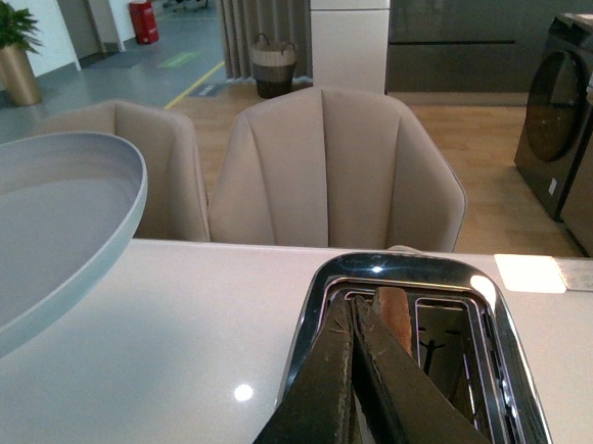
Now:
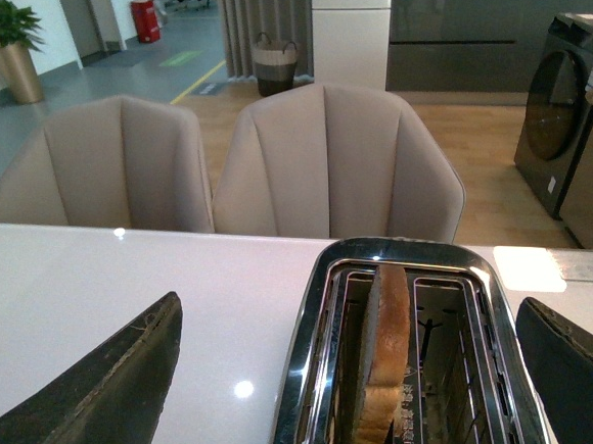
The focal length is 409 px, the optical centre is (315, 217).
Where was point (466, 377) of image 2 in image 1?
[471, 404]
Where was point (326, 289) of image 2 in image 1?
[323, 308]
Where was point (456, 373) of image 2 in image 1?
[460, 397]
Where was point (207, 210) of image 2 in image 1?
[202, 217]
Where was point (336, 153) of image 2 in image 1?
[335, 158]
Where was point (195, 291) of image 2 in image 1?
[190, 302]
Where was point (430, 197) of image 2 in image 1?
[431, 203]
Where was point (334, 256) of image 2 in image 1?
[332, 274]
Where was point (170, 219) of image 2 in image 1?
[165, 227]
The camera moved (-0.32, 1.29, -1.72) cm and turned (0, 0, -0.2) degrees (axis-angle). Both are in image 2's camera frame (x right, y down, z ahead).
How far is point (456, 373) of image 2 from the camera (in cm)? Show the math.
Match in image 1: (460, 397)
Lens distortion: small
Corrected for the turn = (460, 397) rotated by (0, 0, 0.2) degrees = (459, 398)
Shift in y = 398 - 373 = 25 px
Pixels from centre = 398 - 217 = 181 px
Depth = (focal length * move down - pixels from centre * move ahead) / shift = (409 * 1.29 - 181 * (-1.72)) / 25 = (527.61 - (-311.32)) / 25 = 838.93 / 25 = 33.6 cm
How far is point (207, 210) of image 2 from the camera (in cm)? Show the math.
Match in image 1: (202, 217)
Lens distortion: small
Corrected for the turn = (202, 217) rotated by (0, 0, 0.2) degrees = (202, 217)
Shift in y = 217 - 210 = 7 px, too small to triangulate
Depth: about 76.3 cm
